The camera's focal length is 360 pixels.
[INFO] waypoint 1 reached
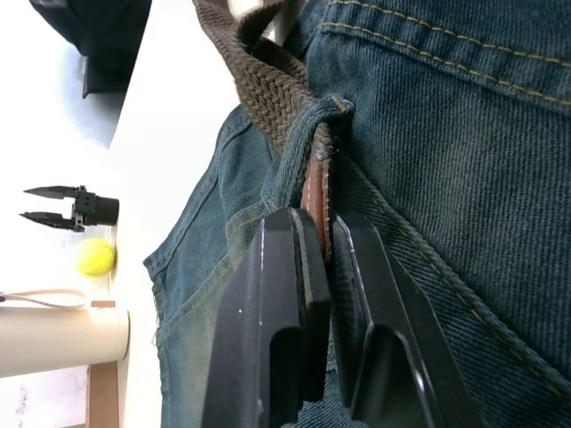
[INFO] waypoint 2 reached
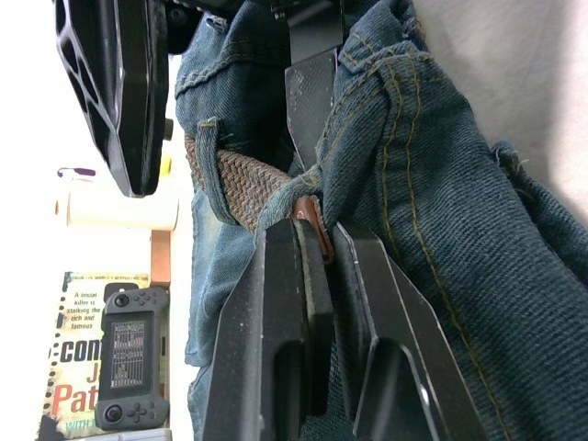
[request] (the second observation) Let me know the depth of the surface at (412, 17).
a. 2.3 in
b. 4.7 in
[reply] b. 4.7 in
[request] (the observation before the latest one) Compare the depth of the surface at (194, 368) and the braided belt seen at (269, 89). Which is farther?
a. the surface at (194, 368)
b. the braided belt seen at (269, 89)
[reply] a. the surface at (194, 368)
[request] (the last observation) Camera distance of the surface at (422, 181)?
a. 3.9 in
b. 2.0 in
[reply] a. 3.9 in
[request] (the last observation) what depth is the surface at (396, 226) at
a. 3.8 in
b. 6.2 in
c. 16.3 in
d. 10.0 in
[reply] a. 3.8 in
